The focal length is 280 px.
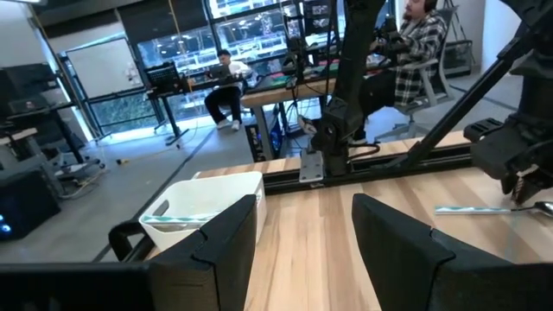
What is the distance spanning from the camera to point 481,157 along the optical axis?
35.9 cm

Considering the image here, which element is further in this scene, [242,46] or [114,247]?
[242,46]

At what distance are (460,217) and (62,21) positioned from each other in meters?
5.819

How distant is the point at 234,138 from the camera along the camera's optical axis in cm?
381.0

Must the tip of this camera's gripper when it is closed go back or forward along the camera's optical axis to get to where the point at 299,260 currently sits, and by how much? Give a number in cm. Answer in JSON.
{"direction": "forward", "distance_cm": 30.8}

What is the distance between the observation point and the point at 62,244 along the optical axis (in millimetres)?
2268

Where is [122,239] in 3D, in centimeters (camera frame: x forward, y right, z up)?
(54.7, -30.9, -16.1)

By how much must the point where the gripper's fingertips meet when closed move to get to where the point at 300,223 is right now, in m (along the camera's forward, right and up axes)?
(0.390, 0.027, -0.097)

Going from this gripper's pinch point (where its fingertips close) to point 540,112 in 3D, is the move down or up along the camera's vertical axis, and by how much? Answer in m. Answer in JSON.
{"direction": "up", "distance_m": 0.073}

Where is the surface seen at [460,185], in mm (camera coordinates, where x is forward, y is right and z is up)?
(497, 323, -48)

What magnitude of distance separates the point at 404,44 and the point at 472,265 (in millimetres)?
1978

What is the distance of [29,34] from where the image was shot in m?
4.102

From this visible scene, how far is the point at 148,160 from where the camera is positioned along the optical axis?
3.862 metres

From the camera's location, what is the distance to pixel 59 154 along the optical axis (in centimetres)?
367.5

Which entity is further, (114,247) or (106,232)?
(106,232)

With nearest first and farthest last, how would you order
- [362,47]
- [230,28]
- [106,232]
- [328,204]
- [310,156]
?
[362,47], [328,204], [310,156], [106,232], [230,28]

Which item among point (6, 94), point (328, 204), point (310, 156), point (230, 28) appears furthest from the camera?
point (230, 28)

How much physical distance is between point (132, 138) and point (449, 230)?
5.361 meters

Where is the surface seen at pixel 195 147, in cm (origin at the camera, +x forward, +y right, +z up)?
(386.1, -115.3, 15.1)

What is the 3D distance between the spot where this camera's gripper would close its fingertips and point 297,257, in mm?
340

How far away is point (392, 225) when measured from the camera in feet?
0.253

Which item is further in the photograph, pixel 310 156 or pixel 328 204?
pixel 310 156

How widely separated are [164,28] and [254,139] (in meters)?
2.971

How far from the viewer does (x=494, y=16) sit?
3628 mm

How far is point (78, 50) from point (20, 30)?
2.231ft

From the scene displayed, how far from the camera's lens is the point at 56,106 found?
3.486 meters

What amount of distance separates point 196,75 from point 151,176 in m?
1.683
